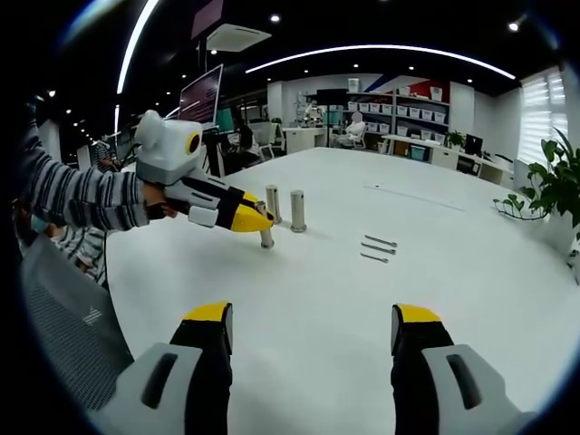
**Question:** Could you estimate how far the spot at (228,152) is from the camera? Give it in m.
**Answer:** 2.137 m

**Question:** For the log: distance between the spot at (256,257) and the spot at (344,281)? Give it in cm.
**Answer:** 11.9 cm

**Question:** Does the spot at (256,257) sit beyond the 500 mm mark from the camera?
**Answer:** no

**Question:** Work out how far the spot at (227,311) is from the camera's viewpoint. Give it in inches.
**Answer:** 4.9 in

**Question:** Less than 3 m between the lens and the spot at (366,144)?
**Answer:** no

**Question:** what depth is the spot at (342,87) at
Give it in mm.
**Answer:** 4506 mm

